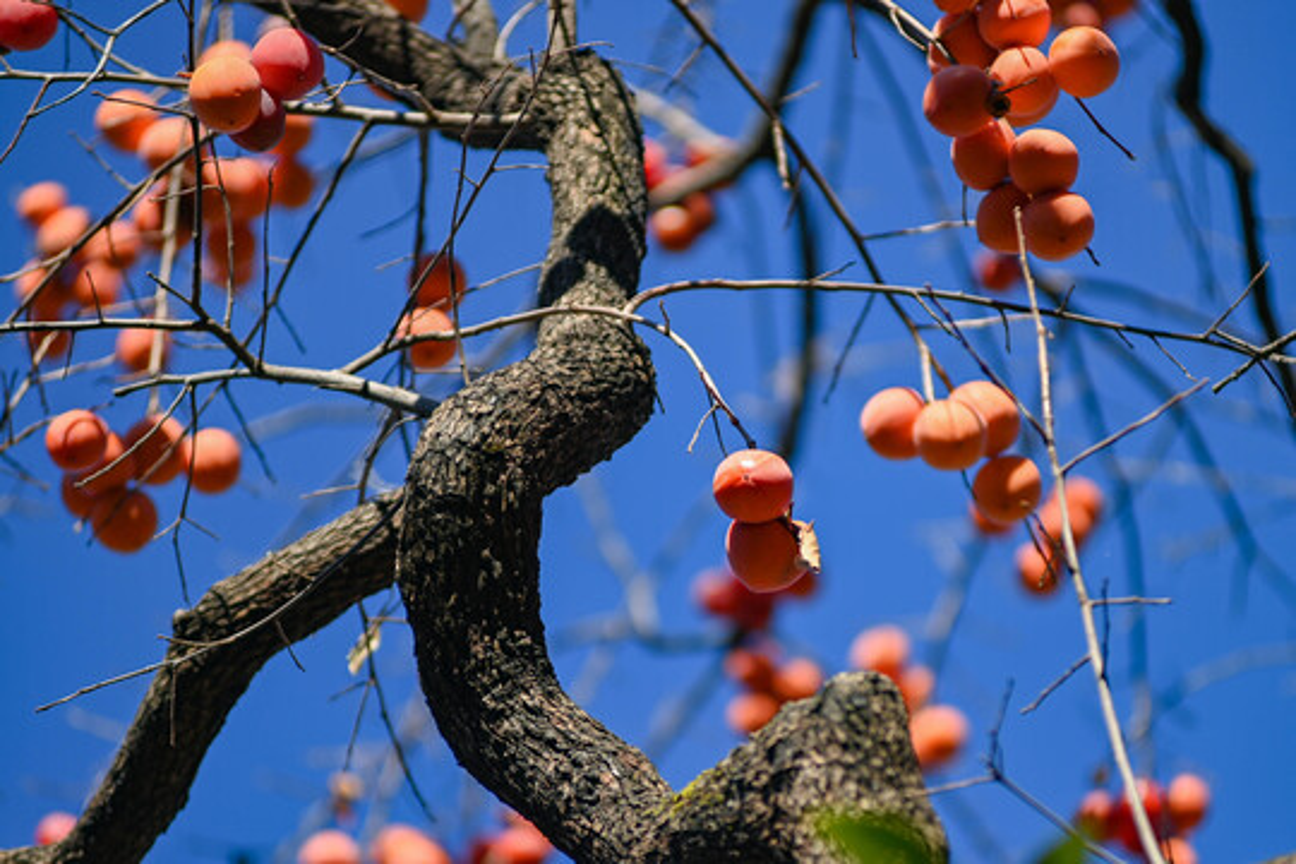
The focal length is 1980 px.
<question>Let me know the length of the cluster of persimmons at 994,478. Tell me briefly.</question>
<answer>close to 0.20 meters</answer>
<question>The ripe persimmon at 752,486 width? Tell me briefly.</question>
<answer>Best guess: 0.06 meters.</answer>
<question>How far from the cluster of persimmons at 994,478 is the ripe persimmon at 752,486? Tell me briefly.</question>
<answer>Somewhere around 0.24 meters.</answer>
